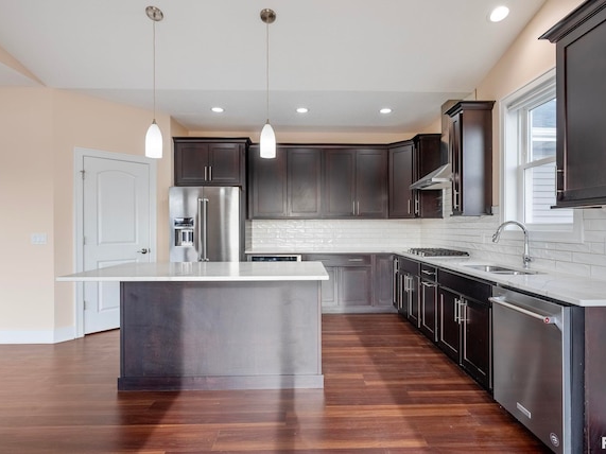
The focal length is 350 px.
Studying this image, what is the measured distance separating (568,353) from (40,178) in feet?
15.6

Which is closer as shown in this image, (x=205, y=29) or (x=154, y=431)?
(x=154, y=431)

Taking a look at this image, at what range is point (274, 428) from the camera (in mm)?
2139

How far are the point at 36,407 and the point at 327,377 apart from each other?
2052 millimetres

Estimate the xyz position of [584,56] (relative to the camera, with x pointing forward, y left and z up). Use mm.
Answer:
(1894, -1556, 941)

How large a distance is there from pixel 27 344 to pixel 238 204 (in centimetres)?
266

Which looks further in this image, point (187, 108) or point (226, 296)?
point (187, 108)

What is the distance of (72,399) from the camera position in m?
2.56

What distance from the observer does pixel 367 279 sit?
4819 mm

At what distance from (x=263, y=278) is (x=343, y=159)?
125 inches

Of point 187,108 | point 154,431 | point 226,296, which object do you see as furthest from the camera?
point 187,108

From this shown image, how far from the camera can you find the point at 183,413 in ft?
7.67

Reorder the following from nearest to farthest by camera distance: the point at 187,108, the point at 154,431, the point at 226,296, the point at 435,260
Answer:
the point at 154,431 → the point at 226,296 → the point at 435,260 → the point at 187,108

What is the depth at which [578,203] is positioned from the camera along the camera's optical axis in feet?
6.49

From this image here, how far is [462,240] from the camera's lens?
13.6ft

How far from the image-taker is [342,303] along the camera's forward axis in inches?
190

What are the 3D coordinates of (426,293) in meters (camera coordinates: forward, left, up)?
(3.62, -1.28, -0.69)

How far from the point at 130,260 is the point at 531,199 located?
4421mm

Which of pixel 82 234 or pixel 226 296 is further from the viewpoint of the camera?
pixel 82 234

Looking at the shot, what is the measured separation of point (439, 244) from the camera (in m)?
4.79

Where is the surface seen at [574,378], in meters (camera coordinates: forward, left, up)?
(1.67, -1.32, -0.74)

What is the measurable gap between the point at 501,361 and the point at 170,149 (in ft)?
14.2

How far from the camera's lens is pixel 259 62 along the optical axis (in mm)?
3460
